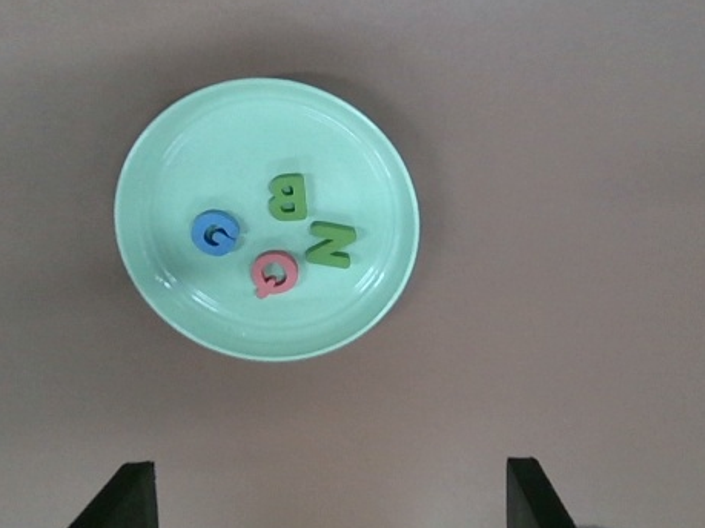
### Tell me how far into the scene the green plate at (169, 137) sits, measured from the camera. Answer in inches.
Roughly 15 inches.

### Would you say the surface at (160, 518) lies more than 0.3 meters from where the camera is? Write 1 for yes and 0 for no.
1

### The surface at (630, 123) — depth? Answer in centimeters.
About 39 centimeters from the camera.

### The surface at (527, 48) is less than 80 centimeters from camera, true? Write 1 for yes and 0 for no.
1

